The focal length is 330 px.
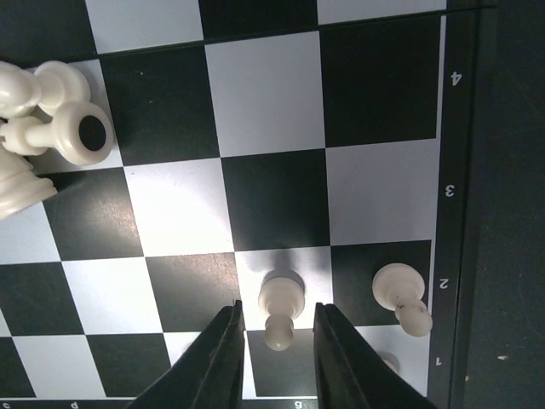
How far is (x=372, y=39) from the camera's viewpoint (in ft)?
0.289

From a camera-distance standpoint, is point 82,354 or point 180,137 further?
point 82,354

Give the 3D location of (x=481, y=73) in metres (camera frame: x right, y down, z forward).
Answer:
(0.057, -0.036, 0.089)

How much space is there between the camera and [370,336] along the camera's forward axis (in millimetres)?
117

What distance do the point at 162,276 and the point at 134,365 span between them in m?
0.043

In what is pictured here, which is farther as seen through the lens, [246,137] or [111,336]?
[111,336]

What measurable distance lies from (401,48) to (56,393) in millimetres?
180

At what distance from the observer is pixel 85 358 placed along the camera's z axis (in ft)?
0.429

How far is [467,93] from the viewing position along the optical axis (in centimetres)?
9.0

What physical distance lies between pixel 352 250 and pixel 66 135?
0.088m

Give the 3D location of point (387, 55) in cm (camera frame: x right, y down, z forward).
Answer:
(3.2, -4.0, 8.9)

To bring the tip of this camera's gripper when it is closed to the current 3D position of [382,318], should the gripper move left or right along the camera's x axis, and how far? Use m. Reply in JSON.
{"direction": "right", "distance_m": 0.036}

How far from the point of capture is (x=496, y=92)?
10.3cm

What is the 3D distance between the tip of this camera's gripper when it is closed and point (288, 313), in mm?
7

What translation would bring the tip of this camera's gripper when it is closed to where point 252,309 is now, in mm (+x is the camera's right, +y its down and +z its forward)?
(-9, 3, 21)

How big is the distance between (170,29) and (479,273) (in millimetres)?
133

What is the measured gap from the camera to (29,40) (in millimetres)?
95

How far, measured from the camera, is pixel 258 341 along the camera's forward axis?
12.1 centimetres

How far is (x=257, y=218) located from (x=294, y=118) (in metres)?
0.033

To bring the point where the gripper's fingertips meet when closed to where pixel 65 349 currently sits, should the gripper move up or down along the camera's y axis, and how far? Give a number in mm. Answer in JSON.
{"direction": "down", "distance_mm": 24}

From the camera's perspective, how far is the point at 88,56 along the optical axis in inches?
3.74

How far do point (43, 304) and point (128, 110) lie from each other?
0.270 ft

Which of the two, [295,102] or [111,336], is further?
[111,336]

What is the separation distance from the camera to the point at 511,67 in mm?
101

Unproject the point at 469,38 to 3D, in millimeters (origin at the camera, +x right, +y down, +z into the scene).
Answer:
(52, -44, 86)
